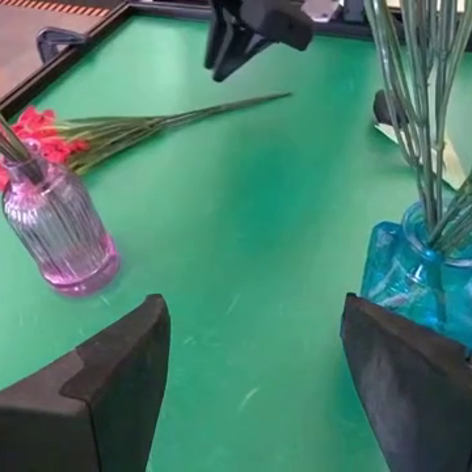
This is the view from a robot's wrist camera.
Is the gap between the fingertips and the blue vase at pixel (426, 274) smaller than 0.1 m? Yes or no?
no
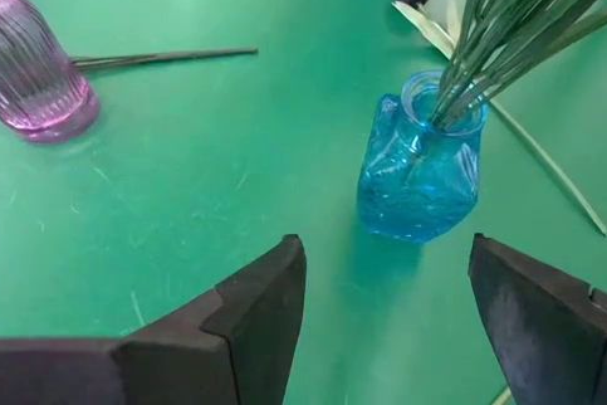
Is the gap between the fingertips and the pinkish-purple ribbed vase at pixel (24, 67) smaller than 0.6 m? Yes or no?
yes
